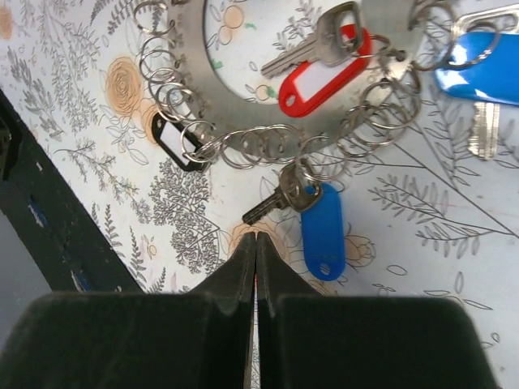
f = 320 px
### To tow the black tag at <166, 131> closer to the centre of the photo, which side of it should the rope be tied to, right or left?
right

### Sweeping your eyes across this photo in one direction, from which side, right or left, should you start so that the red-tagged key at <314, 81> is seen before the black tag at <166, 131>?
right

### Turn the image a quarter turn counterclockwise. Which of the red-tagged key at <314, 81> or the blue-tagged key at <321, 222> would then be further left?
the red-tagged key

